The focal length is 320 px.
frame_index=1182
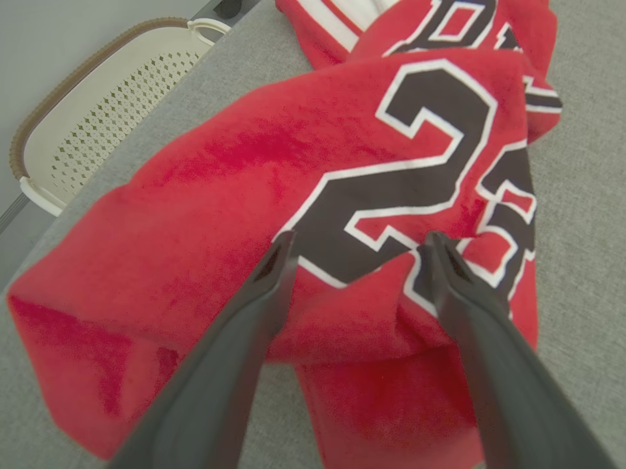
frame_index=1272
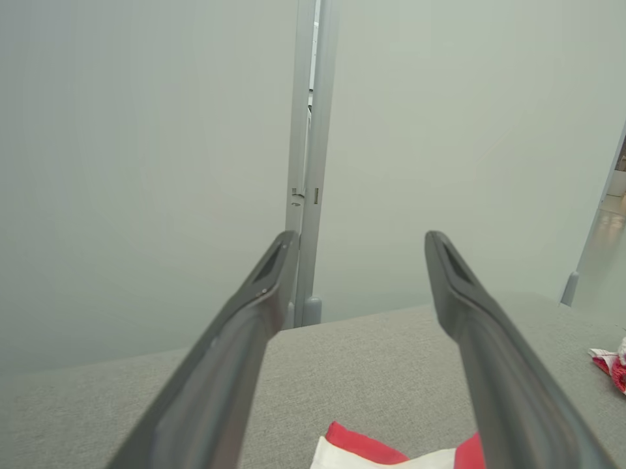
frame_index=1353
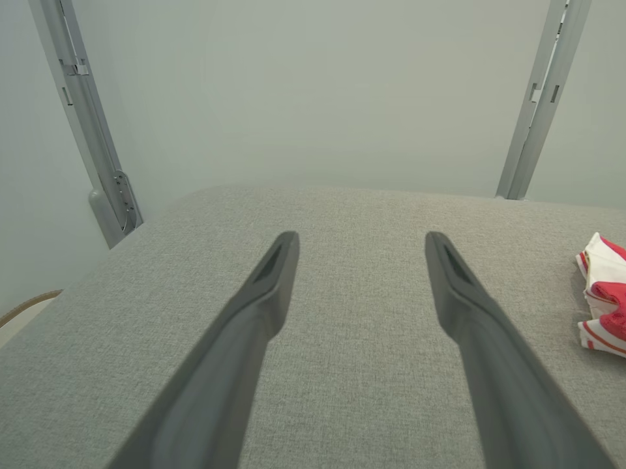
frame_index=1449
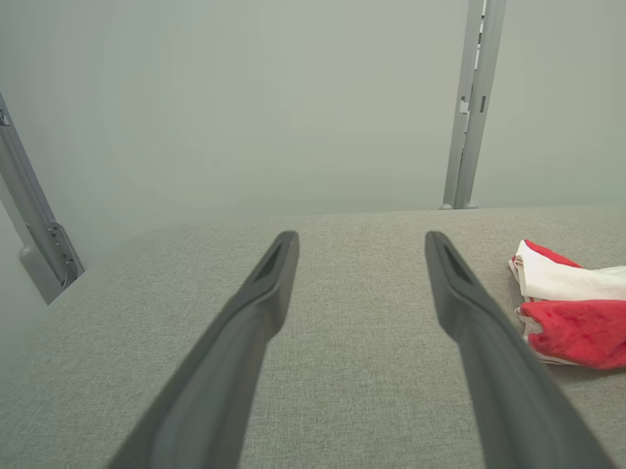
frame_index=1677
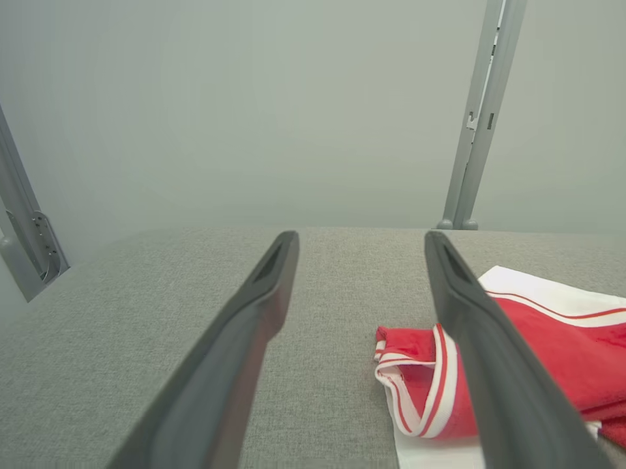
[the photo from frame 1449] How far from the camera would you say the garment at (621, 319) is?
Looks like 20.1 cm.

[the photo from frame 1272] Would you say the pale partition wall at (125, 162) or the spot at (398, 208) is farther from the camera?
The spot at (398, 208) is deeper.

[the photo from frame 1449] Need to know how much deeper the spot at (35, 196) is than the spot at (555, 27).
About 21.7 cm further away.

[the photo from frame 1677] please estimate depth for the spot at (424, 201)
Its depth is about 74.2 cm.

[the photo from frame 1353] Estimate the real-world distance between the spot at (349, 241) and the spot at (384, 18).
Best guess: 49.8 cm.

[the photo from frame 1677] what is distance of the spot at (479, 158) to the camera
It's 68.3 cm away.

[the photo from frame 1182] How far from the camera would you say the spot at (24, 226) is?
Approximately 47.0 cm.

